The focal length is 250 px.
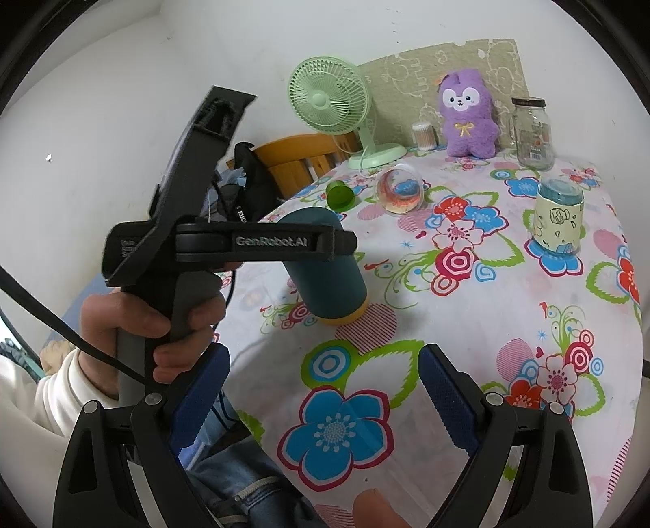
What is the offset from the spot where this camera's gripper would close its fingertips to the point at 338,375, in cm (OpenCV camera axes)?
(1.2, 4.8, 7.6)

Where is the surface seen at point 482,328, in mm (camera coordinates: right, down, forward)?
(134, 43, 178)

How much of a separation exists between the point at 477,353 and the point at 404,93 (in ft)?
2.220

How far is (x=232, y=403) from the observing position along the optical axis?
0.719ft

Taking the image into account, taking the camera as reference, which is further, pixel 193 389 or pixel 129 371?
pixel 129 371

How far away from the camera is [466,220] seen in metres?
0.293

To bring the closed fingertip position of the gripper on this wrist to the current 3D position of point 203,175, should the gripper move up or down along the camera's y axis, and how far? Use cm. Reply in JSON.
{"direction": "up", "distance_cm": 9.0}

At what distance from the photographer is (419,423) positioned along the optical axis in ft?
0.478

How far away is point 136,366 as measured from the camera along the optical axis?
118 mm

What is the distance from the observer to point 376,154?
1.981ft

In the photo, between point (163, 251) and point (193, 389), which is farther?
point (163, 251)

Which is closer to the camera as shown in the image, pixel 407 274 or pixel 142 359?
pixel 142 359

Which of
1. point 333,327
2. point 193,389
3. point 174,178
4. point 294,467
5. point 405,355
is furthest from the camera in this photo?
point 333,327

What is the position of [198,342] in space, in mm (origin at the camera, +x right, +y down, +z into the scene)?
(-80, 42, 142)

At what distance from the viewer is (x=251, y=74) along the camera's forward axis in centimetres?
78.0

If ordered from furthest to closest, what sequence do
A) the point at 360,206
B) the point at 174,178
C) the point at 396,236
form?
the point at 360,206, the point at 396,236, the point at 174,178

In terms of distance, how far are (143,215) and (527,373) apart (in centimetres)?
154.1

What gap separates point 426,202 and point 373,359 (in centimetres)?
27.5

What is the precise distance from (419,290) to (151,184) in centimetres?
144.3

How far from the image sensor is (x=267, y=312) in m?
0.310

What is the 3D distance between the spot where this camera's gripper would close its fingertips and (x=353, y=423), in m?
0.085

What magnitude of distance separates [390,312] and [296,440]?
145 mm

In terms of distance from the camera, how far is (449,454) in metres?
0.119

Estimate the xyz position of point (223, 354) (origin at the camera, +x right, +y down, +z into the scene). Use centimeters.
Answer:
(-4.7, 3.6, 10.7)

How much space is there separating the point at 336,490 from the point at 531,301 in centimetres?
22.3

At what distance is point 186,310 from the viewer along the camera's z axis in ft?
0.439

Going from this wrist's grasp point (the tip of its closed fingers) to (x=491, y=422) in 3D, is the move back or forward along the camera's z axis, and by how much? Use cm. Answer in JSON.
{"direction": "back", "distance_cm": 7.3}
